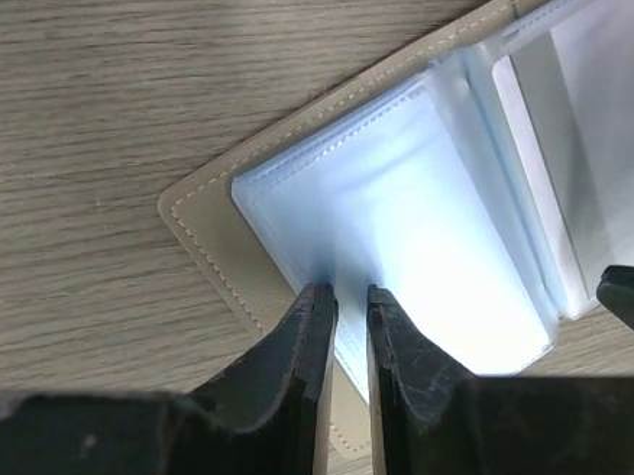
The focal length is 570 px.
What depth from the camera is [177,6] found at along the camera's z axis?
0.124 m

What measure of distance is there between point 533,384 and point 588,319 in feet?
0.596

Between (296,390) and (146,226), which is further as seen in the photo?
(146,226)

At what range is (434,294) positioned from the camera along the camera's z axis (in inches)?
6.14

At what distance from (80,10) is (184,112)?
0.094 feet

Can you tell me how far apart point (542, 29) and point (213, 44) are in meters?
0.081

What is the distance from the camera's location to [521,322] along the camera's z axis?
0.168 m

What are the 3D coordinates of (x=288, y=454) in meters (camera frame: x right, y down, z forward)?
(-0.003, 0.024, 0.063)

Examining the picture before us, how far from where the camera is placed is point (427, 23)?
5.50 inches

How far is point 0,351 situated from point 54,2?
81 mm

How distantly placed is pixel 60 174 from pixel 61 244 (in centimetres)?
1.7

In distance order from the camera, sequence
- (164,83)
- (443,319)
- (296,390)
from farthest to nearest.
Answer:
(443,319)
(164,83)
(296,390)

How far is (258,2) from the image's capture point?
12.8 cm

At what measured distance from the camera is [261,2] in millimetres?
128

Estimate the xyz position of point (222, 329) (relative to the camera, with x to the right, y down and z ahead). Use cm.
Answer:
(-2.5, 2.5, 15.5)

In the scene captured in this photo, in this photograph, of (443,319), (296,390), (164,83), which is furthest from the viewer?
(443,319)

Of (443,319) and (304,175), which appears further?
(443,319)

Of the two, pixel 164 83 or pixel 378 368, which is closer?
pixel 378 368

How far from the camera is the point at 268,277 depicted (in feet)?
0.501

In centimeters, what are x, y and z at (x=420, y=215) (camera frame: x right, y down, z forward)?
(2.7, -0.6, 14.6)

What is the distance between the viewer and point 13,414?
34 millimetres

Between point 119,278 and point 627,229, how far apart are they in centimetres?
14.7

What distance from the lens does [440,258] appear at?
15.2cm
